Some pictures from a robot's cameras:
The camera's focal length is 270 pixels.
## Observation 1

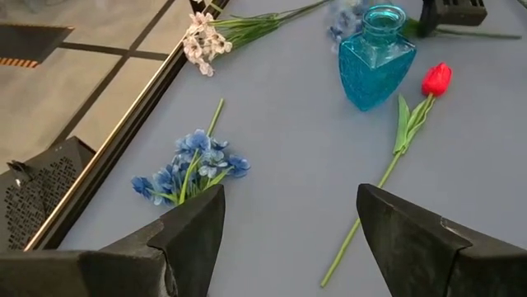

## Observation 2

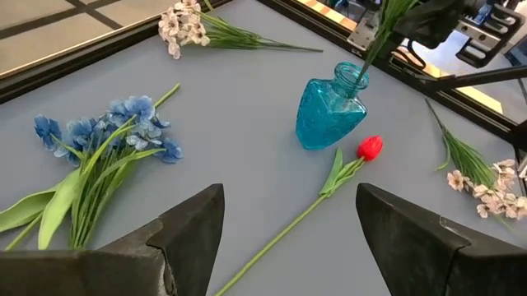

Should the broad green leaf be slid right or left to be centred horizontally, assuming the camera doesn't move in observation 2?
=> Right
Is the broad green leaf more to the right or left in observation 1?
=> Right
